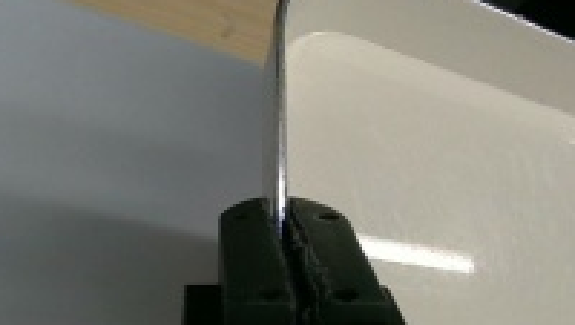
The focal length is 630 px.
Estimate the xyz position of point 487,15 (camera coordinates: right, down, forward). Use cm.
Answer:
(5.1, -3.8, 17.1)

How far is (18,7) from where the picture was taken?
0.671 feet

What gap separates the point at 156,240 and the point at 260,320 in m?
0.12

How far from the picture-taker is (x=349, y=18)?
163 mm

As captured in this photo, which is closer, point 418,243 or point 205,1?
point 418,243

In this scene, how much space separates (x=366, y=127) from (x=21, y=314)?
10.2 cm

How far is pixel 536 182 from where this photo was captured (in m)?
0.18

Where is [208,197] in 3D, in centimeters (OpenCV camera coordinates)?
(-2.7, 1.2, 21.0)

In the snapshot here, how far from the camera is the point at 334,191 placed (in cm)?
14.2

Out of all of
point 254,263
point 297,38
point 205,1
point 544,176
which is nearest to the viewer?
point 254,263

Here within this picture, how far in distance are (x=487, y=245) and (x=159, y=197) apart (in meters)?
0.10

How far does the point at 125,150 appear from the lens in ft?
0.66

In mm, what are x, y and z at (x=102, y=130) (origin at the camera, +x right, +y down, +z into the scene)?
(-60, -10, 199)

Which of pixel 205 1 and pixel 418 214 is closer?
pixel 418 214

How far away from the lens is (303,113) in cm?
14.6

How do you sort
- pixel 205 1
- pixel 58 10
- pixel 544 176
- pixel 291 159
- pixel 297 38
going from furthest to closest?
pixel 205 1 → pixel 58 10 → pixel 544 176 → pixel 297 38 → pixel 291 159

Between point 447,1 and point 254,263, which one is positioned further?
point 447,1

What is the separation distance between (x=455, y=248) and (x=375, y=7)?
6.3cm

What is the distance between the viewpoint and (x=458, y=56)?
0.18 metres

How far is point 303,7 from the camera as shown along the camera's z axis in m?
0.15

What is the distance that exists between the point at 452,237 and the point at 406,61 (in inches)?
1.95

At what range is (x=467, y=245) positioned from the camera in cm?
15.9
